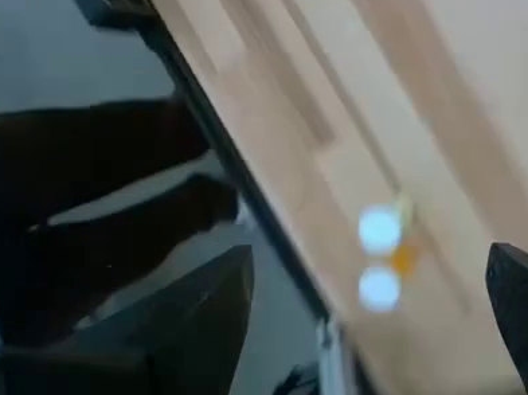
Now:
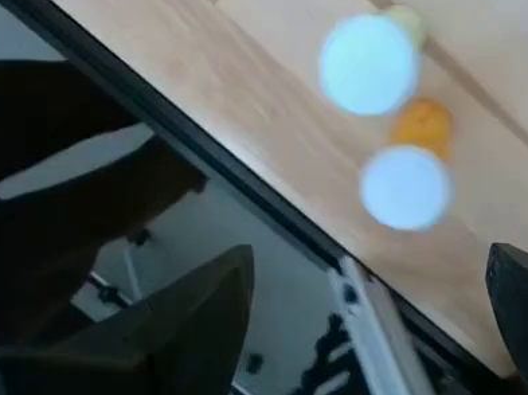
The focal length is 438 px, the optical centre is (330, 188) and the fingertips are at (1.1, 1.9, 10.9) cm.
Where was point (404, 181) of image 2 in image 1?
[382, 286]
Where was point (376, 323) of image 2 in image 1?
[339, 364]
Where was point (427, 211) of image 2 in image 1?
[388, 306]
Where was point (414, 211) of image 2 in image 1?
[381, 305]
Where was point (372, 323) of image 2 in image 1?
[336, 363]
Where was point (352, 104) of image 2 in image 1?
[370, 243]
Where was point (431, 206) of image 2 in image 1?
[391, 304]
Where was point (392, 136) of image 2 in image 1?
[382, 260]
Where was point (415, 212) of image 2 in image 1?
[382, 306]
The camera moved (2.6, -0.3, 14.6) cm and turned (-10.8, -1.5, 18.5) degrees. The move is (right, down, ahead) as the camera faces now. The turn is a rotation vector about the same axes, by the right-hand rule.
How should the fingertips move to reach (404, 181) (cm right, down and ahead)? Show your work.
In image 1: (382, 286)
Lens distortion: small
Without the rotation = (382, 286) rotated by (10.8, 1.5, -18.5) degrees = (407, 181)
Shift in x = 407 - 404 = 3 px, too small to triangulate
Depth: about 12.4 cm
Right of the camera = (x - centre x) * depth / focal length = (404 - 330) * 12.4 / 438 = 2.1 cm
Down from the camera = (y - centre y) * depth / focal length = (181 - 188) * 12.4 / 438 = -0.2 cm
From the fingertips = (right, down, depth) - fingertips = (2.1, -0.2, 12.4) - (1.1, 1.9, 10.9) = (1.0, -2.1, 1.5) cm
Would the fingertips close on that exact spot? no
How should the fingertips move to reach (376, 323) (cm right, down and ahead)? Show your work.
In image 1: (339, 364)
Lens distortion: small
Without the rotation = (339, 364) rotated by (10.8, 1.5, -18.5) degrees = (389, 263)
Shift in y = 263 - 323 = -60 px
Pixels from centre = 263 - 188 = 75 px
Depth = (focal length * move down - pixels from centre * move ahead) / shift = (438 * (-0.3) - 75 * 14.6) / (-60) = (-131.4 - 1095) / (-60) = -1226.4 / (-60) = 20.4 cm
Right of the camera = (x - centre x) * depth / focal length = (376 - 330) * 20.4 / 438 = 2.1 cm
Down from the camera = (y - centre y) * depth / focal length = (323 - 188) * 20.4 / 438 = 6.3 cm
From the fingertips = (right, down, depth) - fingertips = (2.1, 6.3, 20.4) - (1.1, 1.9, 10.9) = (1.0, 4.4, 9.5) cm
Would the fingertips close on that exact spot? no
